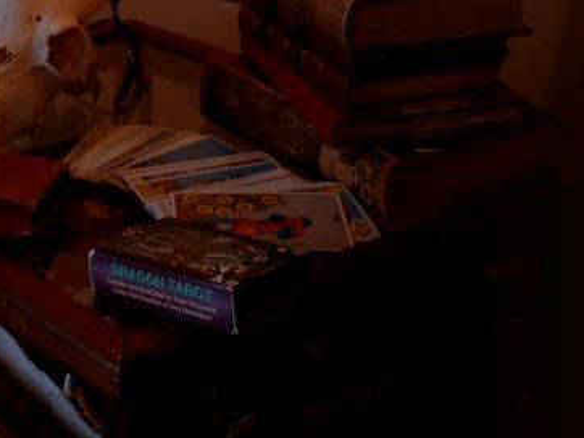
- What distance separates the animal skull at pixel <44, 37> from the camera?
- 50.6 inches
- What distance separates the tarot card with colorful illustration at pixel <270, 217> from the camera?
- 47.1 inches
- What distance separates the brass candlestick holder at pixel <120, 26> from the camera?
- 58.3 inches
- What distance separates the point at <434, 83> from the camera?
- 49.5 inches
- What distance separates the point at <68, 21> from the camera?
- 51.0 inches
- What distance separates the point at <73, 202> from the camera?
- 49.2 inches
